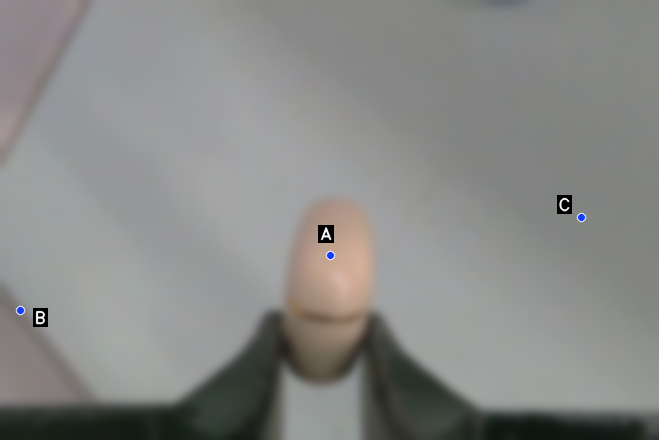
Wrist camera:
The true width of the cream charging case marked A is 0.023 m.
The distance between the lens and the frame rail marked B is 0.555 m.
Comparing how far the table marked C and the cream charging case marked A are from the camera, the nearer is the cream charging case.
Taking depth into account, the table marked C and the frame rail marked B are 0.597 m apart.
